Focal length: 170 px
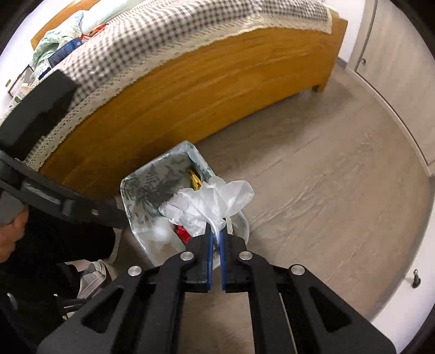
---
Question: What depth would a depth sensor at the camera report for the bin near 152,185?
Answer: ~41.0 cm

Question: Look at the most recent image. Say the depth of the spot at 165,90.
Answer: ~28.2 cm

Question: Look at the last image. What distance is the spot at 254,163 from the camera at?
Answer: ~48.3 cm

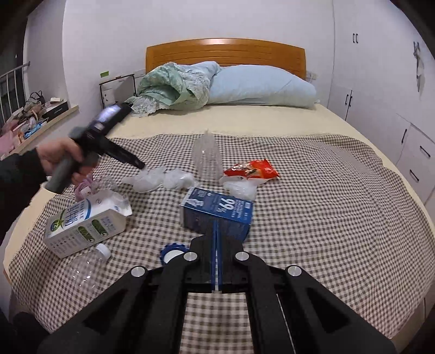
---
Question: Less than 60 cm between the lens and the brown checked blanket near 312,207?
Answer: Yes

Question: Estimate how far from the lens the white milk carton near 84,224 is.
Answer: ~24.0 cm

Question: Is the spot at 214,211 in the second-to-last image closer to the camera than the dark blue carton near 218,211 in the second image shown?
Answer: Yes

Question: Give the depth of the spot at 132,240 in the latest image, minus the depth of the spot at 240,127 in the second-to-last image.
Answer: -23.9 cm

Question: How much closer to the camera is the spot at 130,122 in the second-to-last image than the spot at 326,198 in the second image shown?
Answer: 8.5 cm

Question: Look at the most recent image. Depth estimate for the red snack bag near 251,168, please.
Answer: ~44.1 cm

